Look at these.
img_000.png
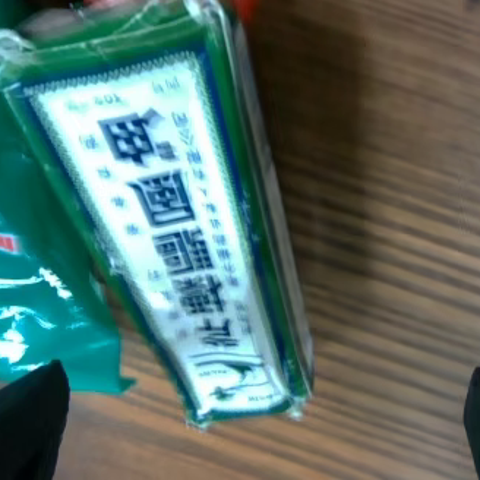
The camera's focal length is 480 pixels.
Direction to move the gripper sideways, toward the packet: left.
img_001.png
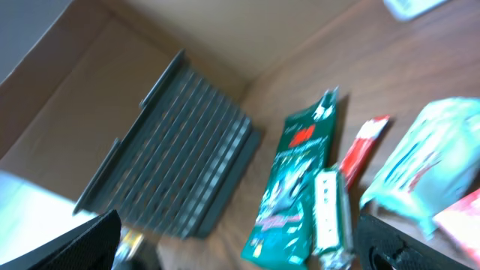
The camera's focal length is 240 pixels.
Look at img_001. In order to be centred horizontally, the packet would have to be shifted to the left.
